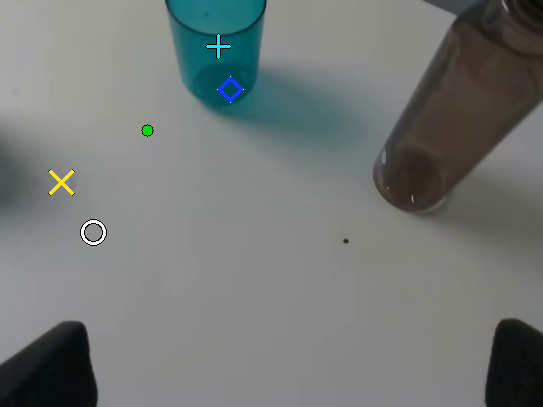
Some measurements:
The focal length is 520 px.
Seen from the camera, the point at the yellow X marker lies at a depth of 40cm.
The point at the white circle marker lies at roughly 39cm from the camera.
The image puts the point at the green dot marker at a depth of 43cm.
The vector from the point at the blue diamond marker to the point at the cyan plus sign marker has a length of 6cm.
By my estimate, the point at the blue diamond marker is 43cm from the camera.
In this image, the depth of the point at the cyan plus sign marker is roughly 37cm.
